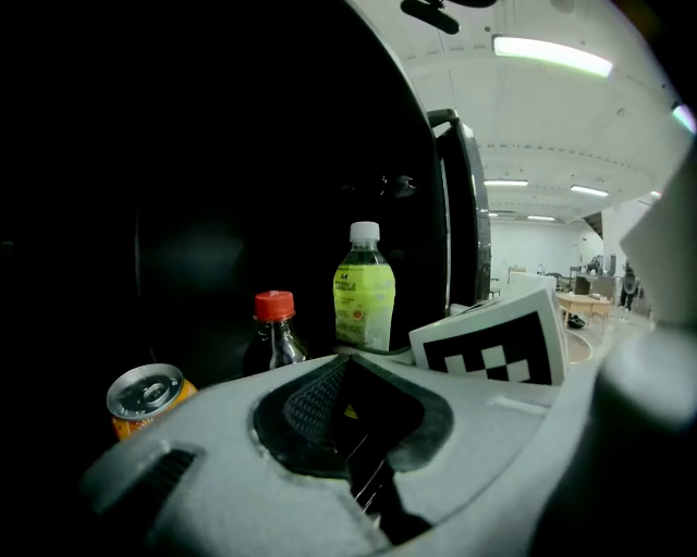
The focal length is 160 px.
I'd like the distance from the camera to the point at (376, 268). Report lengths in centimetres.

The point at (376, 268) sits about 13.6 centimetres away.

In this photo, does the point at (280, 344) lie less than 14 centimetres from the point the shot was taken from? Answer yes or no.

Yes.

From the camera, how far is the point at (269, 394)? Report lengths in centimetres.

Depth: 5.9 centimetres.

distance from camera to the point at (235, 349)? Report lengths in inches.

The point at (235, 349) sits about 10.8 inches away.

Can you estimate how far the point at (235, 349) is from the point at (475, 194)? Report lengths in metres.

It comes to 0.467 metres.

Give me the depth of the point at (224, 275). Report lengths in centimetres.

That's 26.0 centimetres.

